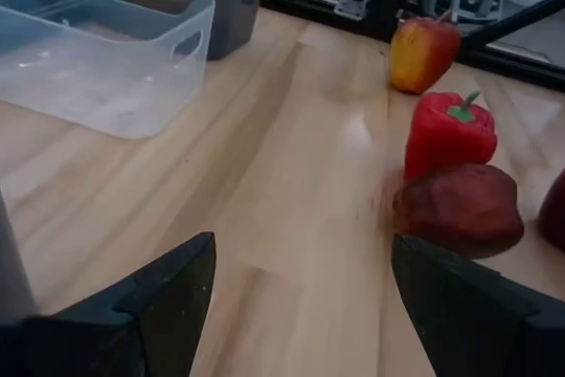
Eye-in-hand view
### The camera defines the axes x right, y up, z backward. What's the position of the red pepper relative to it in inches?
(5.0, 1.6, -9.5)

